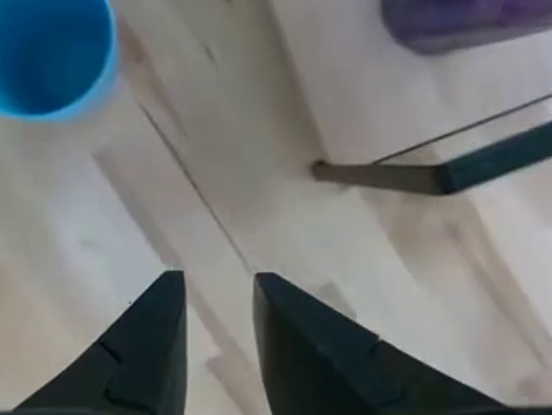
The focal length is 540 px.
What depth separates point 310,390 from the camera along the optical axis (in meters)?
0.080

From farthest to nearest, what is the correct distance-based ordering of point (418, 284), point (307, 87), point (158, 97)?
1. point (418, 284)
2. point (158, 97)
3. point (307, 87)

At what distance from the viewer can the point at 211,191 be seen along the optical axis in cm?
35.5

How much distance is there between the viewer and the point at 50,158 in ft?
1.099

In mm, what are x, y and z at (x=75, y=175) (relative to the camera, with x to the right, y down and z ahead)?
(-132, -21, 339)

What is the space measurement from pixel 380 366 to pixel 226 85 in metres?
0.301

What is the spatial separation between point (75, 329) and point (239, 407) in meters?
0.124

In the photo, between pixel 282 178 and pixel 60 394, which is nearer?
pixel 60 394

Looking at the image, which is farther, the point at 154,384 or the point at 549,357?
the point at 549,357

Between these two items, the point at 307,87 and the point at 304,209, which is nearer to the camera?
the point at 307,87

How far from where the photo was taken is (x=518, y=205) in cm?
39.1

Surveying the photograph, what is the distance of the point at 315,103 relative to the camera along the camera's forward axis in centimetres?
31.6

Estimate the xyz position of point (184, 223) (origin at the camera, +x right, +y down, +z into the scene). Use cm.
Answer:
(-6.1, 1.0, 35.4)

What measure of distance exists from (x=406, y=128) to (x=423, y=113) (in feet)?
0.042

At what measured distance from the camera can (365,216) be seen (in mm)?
374

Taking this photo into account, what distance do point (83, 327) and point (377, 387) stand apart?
0.318 metres

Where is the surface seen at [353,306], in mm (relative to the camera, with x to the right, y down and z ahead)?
(50, 66, 377)

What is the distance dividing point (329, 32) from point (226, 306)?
0.184m

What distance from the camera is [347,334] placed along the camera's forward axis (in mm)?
82

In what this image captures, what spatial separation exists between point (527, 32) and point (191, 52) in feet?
0.629

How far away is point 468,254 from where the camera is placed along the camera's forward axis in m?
0.388

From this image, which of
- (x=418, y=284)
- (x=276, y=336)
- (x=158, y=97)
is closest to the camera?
(x=276, y=336)

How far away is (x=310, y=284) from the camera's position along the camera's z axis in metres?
0.371
